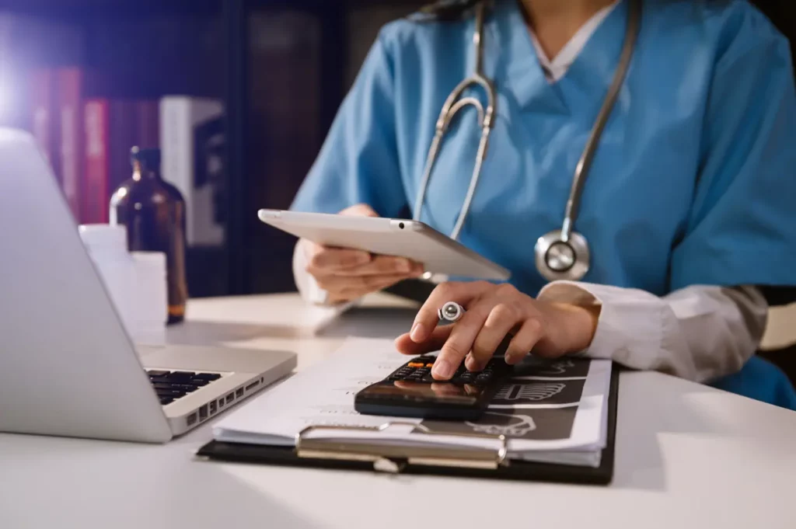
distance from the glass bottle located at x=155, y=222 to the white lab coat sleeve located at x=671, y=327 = 19.4 inches
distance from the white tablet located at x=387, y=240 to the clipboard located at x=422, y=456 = 10.3 inches
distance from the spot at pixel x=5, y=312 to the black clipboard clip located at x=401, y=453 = 9.1 inches
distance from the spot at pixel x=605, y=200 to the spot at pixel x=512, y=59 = 7.2 inches
